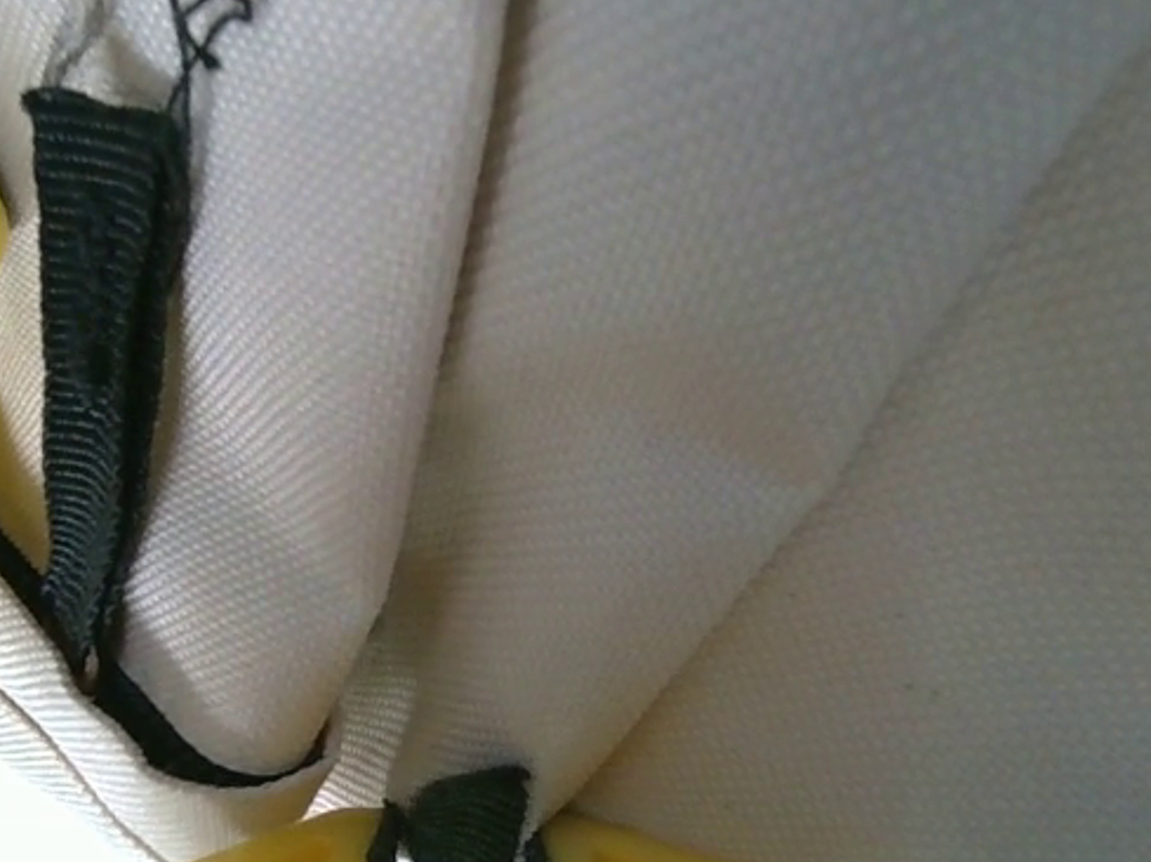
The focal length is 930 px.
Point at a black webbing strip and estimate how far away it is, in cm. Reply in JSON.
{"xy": [111, 166], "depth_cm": 6.5}
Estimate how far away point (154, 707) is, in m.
0.084
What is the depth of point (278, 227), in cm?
6.2
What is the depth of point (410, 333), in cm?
6.2
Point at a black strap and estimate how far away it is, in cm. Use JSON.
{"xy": [441, 856], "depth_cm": 8.0}
